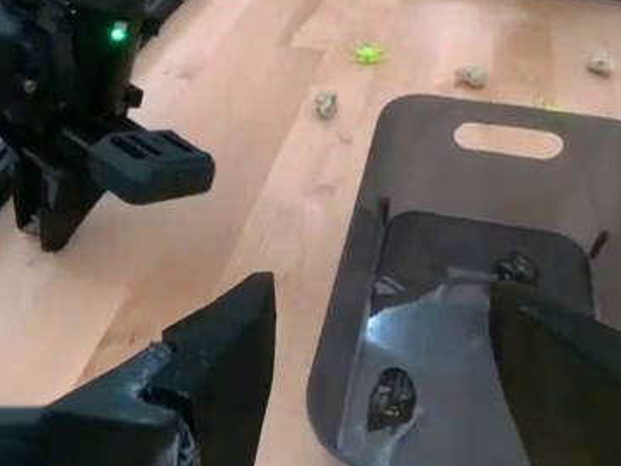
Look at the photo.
**Can you estimate how wide the dark brown trinket at column 391, row 401 actually is? Use a full sentence.**
The width of the dark brown trinket at column 391, row 401 is 2.1 centimeters.

**please estimate depth for the dark brown trinket at column 391, row 401
Use a full sentence.**
The range from the camera to the dark brown trinket at column 391, row 401 is 25.8 centimeters.

**Along the viewing direction, how far away is the grey tray? Use a full sentence.**
From the viewpoint of this photo, the grey tray is 33.9 centimeters away.

